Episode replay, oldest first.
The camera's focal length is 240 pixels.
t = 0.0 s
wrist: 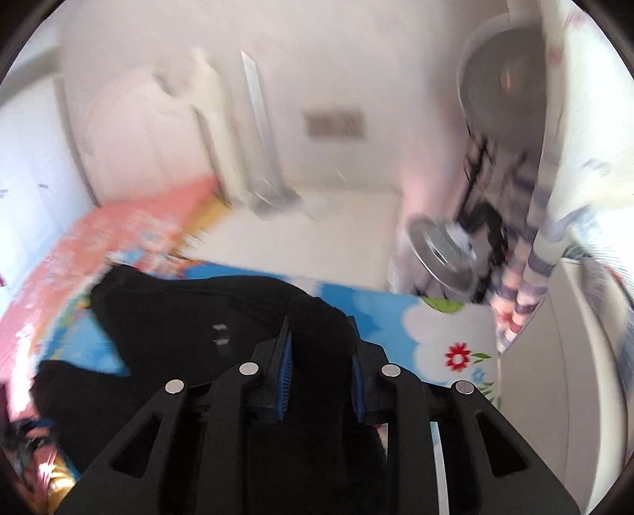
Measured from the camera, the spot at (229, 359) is eight inches away.
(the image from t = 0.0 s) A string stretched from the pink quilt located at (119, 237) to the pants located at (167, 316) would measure thirty-one inches.
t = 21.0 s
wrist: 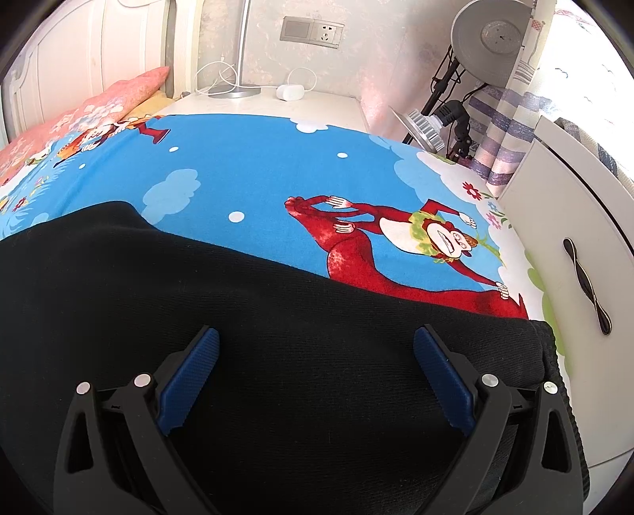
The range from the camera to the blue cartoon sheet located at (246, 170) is nine inches.
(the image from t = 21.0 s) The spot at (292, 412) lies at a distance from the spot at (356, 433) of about one inch.
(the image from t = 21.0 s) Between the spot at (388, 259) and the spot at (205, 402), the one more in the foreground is the spot at (205, 402).
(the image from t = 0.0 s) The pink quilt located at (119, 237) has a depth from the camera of twenty-seven inches.
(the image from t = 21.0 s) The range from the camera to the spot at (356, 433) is three inches.
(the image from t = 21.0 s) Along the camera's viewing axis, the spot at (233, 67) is twenty-one inches out.
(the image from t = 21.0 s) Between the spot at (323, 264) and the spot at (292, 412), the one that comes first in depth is the spot at (292, 412).
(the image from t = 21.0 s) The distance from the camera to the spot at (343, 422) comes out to four inches.
